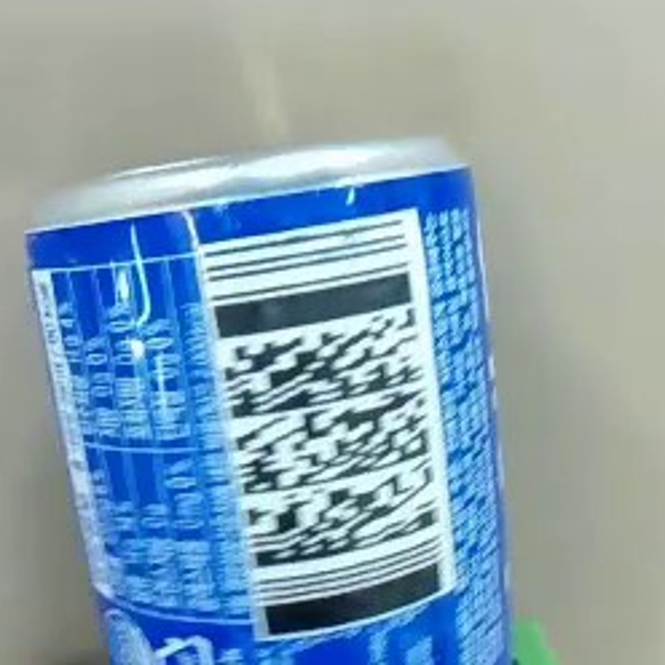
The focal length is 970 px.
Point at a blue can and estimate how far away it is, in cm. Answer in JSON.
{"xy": [266, 325], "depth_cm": 9.1}
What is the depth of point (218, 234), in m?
0.089
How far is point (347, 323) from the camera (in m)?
0.092
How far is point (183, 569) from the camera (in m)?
0.100
